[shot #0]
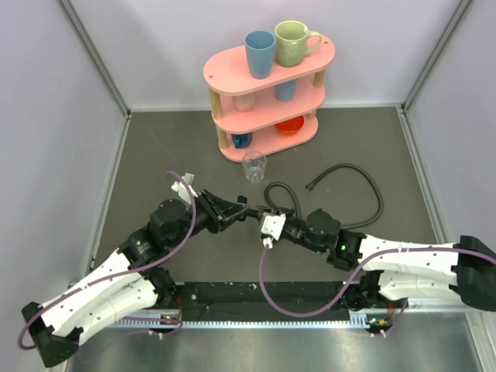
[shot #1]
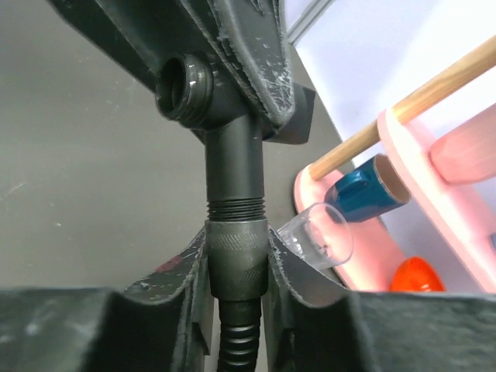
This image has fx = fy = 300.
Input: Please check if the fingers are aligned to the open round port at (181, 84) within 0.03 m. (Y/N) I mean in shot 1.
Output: N
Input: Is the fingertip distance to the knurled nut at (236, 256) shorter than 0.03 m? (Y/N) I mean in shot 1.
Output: N
